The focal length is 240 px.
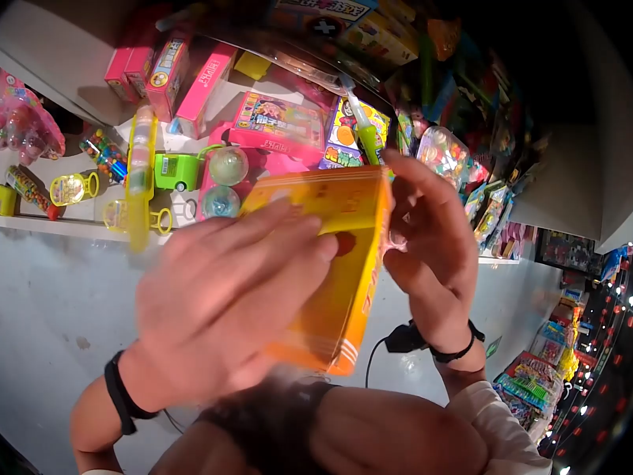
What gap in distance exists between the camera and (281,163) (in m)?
0.296

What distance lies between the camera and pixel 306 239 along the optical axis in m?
0.103

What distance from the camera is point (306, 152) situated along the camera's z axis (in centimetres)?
26.7

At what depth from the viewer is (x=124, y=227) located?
218 mm

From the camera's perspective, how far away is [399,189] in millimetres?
166

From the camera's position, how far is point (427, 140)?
31.0 cm

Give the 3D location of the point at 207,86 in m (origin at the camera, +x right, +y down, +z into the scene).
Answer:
(-0.106, -0.152, 0.191)

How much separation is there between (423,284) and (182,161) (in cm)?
26.3

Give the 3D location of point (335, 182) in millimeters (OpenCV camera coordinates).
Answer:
(11, -32, 137)

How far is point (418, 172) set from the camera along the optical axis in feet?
0.410

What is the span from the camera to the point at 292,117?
0.278 m

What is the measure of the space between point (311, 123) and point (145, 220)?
0.233 meters

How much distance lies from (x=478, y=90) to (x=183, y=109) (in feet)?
1.590

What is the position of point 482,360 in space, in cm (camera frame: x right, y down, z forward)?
(25.1, 18.0, 26.4)

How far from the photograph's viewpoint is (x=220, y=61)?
0.623ft

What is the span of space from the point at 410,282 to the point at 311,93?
301 mm
